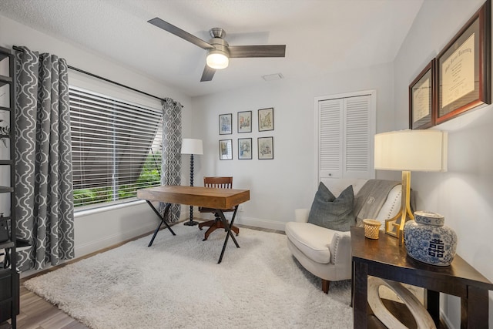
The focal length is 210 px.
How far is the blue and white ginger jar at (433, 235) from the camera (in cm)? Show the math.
Opposite edges: (431, 212), (431, 265)
Real size ~ 25.0 cm
Size in pixels = 265 - 212 = 53 px
Depth = focal length * real size / size in pixels = 210 * 25.0 / 53 = 99.1 cm
